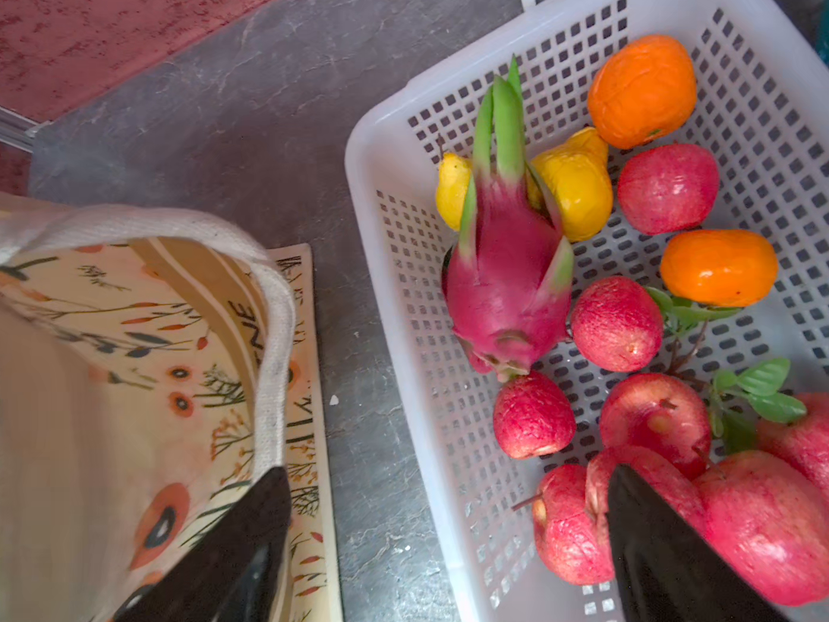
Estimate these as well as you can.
To bring the orange fruit at <642, 96> into the middle of the view after focusing on the dragon fruit at <507, 274>, should I tell the operator to pan right or left?
Answer:
right
Which word wrongly describes where the dragon fruit at <507, 274> is relative to the orange fruit at <642, 96>, right or left?
Answer:
right
If the photo is rotated 90 degrees clockwise, which ends up farther left: the orange fruit at <642, 96> or the dragon fruit at <507, 274>?
Answer:
the dragon fruit
